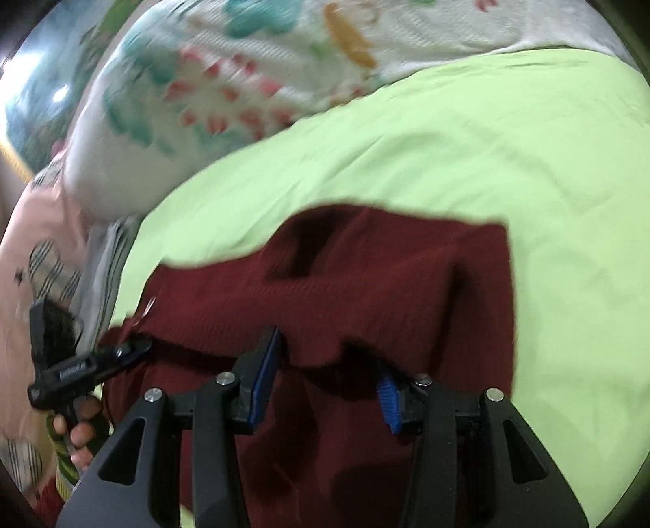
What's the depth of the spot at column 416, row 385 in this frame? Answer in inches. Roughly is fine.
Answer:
~3 inches
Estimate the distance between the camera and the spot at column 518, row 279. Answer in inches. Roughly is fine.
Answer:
~4 inches
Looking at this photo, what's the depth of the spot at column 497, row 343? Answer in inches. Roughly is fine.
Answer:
~4 inches
